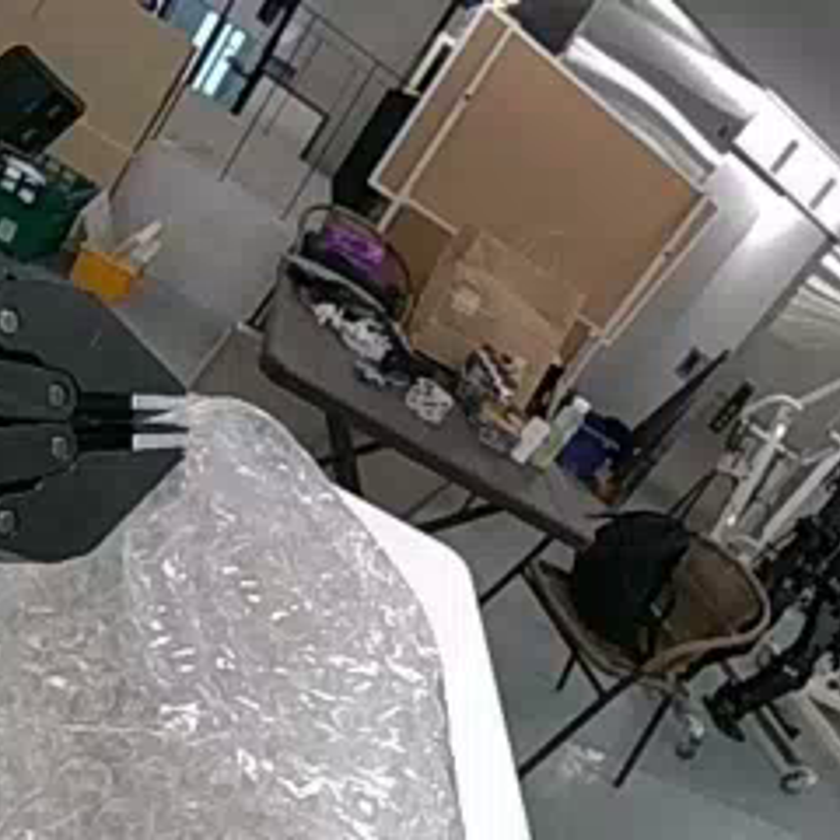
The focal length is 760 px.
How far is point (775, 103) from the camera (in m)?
4.035
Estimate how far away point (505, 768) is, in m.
0.648
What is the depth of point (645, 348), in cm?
543.7
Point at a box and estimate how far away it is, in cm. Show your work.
Pixel: (498, 302)
Edges: (432, 280), (557, 349)
Apparent span = sqrt((557 - 432)**2 + (349 - 280)**2) = 143 px
Physical span ~ 36.7 cm
Distance = focal length * physical span / apparent span = 760 * 36.7 / 143 = 195.0 cm
